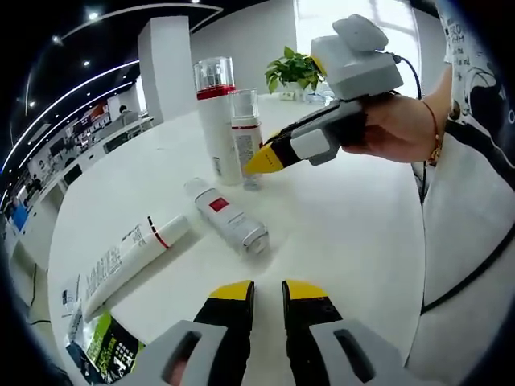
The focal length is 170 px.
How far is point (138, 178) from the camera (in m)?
0.280
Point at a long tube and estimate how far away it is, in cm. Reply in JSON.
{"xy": [133, 256], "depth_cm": 11.6}
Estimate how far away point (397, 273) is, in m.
0.111
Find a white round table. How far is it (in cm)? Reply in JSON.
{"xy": [354, 233], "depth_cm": 15.2}
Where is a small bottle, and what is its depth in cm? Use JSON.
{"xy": [228, 215], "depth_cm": 14.2}
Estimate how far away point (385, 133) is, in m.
0.121
